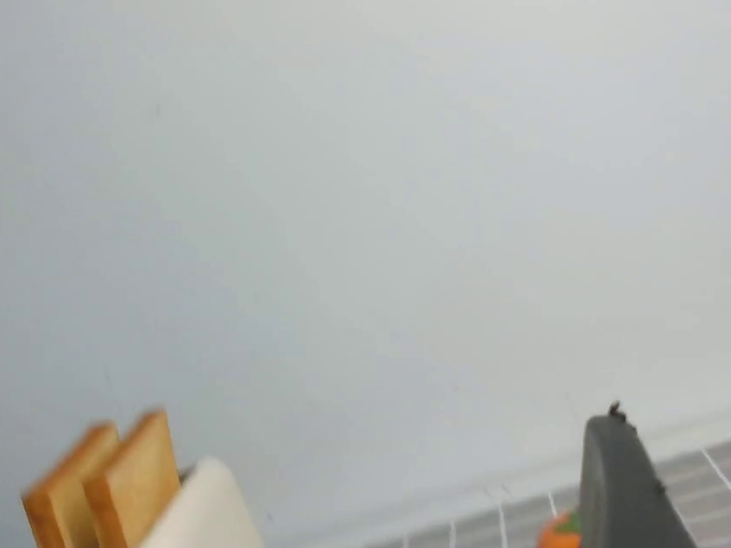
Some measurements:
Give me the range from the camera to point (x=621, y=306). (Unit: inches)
29.7in

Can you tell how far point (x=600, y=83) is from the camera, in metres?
0.715m

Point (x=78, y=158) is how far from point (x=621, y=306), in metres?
0.543m

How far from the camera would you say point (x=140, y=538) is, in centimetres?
50.2cm

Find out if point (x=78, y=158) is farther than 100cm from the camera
no

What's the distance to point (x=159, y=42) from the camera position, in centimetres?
73.8cm

